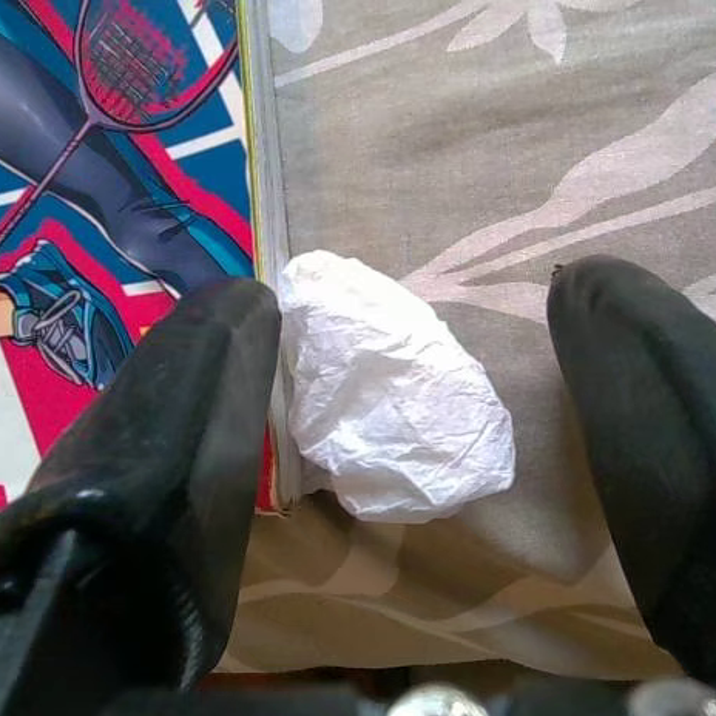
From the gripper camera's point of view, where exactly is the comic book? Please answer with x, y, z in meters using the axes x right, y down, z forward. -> (-0.064, -0.034, 0.122)
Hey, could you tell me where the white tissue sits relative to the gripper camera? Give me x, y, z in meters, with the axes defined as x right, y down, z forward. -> (-0.002, 0.007, 0.099)
